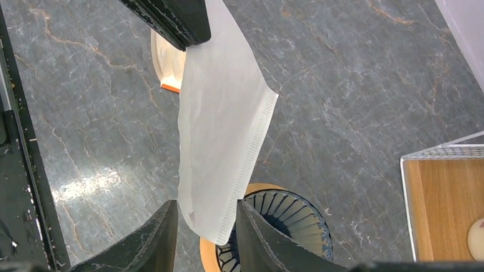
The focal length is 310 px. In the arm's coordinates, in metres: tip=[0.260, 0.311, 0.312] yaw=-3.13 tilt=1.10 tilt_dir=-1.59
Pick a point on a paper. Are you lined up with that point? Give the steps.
Paper: at (227, 96)
Spot straight below the gripper: (203, 212)
Offset right in the image ≈ 0.011 m
Offset up in the image ≈ 0.057 m
Image right, in the arm's axes = (cos(yaw), sin(yaw)) = (cos(-3.13), sin(-3.13)) = (-1.000, -0.012)
Image up, in the arm's axes = (-sin(yaw), cos(yaw)) = (0.012, -1.000)
Move = offset right * image right + offset up * image up = 0.011 * (-1.000, -0.012) + 0.057 * (0.012, -1.000) = (-0.010, -0.057) m
Goal = tip + move = (0.260, 0.311) + (-0.010, -0.057) = (0.250, 0.254) m
Distance to move = sqrt((-0.010)^2 + (-0.057)^2) = 0.058 m
Lined up (within 0.02 m)? 0.058 >= 0.02, so no
